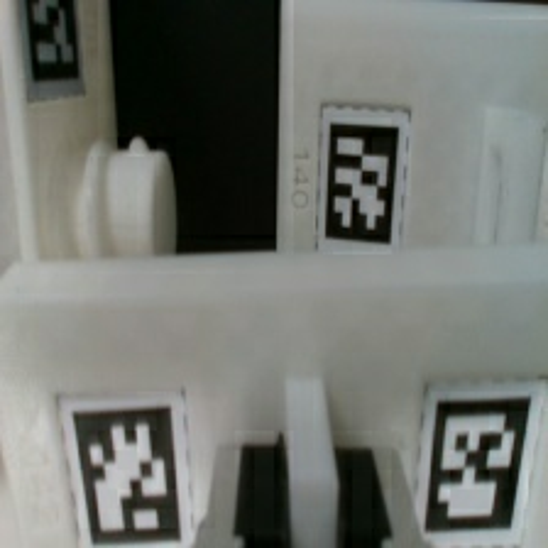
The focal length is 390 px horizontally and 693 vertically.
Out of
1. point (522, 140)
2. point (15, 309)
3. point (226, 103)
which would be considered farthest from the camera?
point (226, 103)

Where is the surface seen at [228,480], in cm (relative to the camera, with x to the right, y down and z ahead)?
(-0.9, 2.2, 7.1)

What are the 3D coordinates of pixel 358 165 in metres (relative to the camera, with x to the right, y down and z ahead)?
(0.024, -0.018, 0.116)

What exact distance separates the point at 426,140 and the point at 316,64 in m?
0.04

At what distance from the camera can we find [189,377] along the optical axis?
0.241ft

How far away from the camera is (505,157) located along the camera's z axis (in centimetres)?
10.1

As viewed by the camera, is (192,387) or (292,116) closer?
(192,387)

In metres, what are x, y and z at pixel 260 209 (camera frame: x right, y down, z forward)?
(-0.006, -0.012, 0.134)

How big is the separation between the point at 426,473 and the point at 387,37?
0.07 m

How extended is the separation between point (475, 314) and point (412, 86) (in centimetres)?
5.3

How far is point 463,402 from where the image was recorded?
7.5 centimetres

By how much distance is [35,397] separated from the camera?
0.07 metres

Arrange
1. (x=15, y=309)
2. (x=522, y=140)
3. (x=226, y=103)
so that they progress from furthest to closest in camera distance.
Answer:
(x=226, y=103) → (x=522, y=140) → (x=15, y=309)

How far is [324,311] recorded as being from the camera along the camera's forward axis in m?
0.07

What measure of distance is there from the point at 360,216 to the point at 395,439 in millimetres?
51

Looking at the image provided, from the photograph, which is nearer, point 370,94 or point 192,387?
point 192,387

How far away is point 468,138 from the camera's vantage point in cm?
11.3

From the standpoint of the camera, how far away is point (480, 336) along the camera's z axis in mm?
72

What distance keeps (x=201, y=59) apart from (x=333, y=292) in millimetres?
79

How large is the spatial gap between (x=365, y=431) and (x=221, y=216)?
7.6 centimetres

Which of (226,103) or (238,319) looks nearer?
(238,319)

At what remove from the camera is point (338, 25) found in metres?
0.11

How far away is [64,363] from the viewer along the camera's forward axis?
0.236 ft
